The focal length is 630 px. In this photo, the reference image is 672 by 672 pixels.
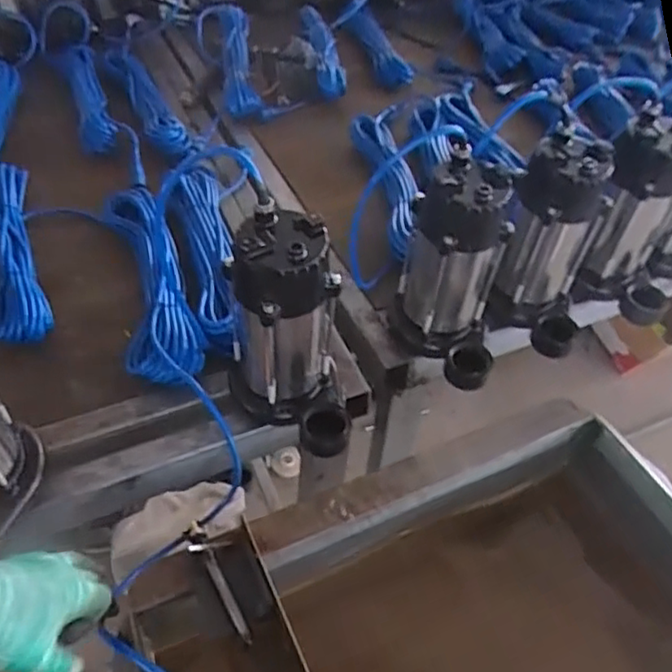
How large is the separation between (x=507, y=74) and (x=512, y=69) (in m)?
0.024

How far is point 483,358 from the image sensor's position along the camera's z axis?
29.00 inches

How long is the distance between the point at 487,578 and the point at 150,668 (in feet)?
1.335

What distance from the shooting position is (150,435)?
0.703 metres

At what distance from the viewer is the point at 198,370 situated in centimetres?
74.3

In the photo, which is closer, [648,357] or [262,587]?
[262,587]

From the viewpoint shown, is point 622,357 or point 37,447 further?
point 622,357

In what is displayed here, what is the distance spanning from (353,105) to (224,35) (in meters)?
0.295

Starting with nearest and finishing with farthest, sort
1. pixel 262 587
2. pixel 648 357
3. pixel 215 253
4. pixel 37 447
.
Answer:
pixel 262 587 → pixel 37 447 → pixel 215 253 → pixel 648 357

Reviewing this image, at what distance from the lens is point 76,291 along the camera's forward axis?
2.680 ft

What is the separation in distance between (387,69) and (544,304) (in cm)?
69.9

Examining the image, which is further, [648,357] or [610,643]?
[648,357]

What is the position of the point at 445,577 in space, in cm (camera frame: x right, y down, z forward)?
(13.2, 29.1, 75.9)

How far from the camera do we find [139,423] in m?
0.707

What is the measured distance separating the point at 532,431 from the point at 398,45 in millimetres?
998

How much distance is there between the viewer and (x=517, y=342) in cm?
83.3

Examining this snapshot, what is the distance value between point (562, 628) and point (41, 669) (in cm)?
54.3

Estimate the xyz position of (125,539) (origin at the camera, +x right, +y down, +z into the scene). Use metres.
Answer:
(-0.439, 0.426, 1.315)

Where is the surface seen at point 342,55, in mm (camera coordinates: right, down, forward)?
(14, -558, 1252)

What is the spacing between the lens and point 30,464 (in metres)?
0.635

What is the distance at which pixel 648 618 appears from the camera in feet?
2.270

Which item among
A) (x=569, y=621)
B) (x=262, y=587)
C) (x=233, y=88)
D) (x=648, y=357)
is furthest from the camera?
(x=648, y=357)

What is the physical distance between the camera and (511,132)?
1.229 meters
